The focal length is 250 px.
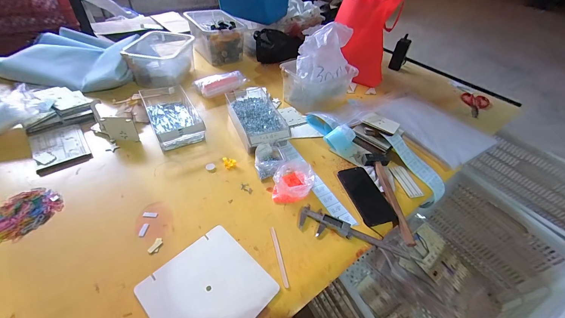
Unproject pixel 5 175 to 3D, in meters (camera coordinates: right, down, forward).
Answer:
(-0.627, 0.038, 0.564)

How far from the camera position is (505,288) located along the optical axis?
84.9 centimetres

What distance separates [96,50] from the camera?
0.965m

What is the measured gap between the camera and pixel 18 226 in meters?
0.485

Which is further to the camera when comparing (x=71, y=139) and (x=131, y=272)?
(x=71, y=139)

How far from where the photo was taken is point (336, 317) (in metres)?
0.653

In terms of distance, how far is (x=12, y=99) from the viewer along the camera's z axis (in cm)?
63.9

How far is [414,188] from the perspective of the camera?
0.647 meters

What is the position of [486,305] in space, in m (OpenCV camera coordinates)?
(0.703, 0.504, 0.858)

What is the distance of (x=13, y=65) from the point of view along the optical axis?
0.848 meters

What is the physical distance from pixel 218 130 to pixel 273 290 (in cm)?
49.8

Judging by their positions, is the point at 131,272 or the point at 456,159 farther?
the point at 456,159

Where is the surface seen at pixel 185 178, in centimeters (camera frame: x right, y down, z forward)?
(-23.7, 4.7, 60.8)

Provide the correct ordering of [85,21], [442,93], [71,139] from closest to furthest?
[71,139] → [442,93] → [85,21]

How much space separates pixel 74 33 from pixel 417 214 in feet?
5.202

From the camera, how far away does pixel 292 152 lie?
705 millimetres

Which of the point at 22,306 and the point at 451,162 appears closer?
the point at 22,306

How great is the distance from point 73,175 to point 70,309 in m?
0.322

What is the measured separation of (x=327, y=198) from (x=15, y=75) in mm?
1126

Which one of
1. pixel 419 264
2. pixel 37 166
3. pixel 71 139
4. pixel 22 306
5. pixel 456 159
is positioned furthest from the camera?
pixel 419 264

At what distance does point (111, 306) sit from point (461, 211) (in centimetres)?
108.2

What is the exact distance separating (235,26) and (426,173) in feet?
3.117

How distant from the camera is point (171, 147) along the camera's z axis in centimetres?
66.8
